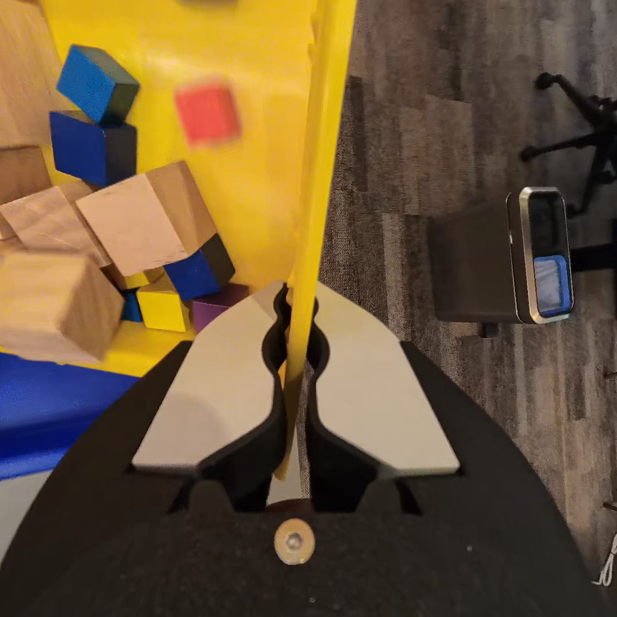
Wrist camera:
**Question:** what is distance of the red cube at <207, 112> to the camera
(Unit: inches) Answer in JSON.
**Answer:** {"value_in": 5.6}

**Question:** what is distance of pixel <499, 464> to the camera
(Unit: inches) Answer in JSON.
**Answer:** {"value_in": 2.5}

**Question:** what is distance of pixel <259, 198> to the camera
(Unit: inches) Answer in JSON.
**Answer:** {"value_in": 6.3}

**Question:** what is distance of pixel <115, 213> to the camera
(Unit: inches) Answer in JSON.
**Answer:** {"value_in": 5.5}

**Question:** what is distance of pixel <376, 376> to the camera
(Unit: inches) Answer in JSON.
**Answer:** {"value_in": 3.3}

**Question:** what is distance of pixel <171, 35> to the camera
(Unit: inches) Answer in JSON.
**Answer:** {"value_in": 5.3}

